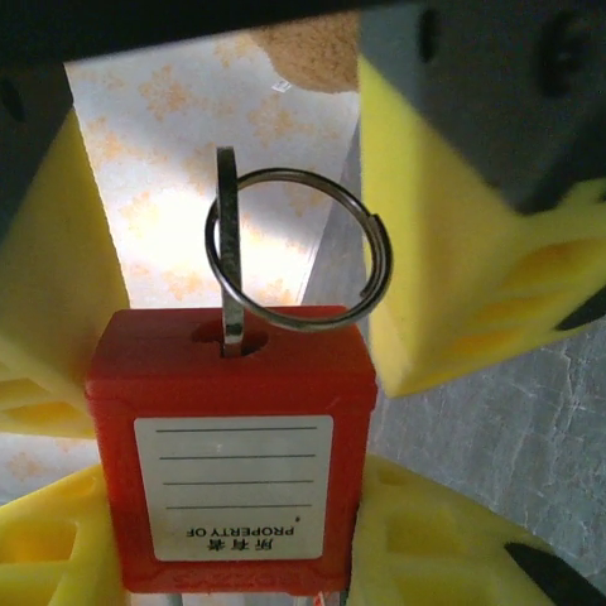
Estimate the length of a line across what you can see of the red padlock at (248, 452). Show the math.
True size ~ 3.6 cm
Opposite edges: (100, 450), (364, 454)
Size in the image = sqrt((364 - 100)**2 + (454 - 450)**2) = 264 px
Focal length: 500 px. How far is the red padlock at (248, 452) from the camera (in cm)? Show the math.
Depth = focal length * true size / size in the image = 500 * 3.6 / 264 = 6.8 cm
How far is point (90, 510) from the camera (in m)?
0.072
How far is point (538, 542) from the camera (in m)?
0.063
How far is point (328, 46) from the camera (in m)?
0.320
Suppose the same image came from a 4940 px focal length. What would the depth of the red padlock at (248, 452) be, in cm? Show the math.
Depth = focal length * true size / size in the image = 4940 * 3.6 / 264 = 67.4 cm
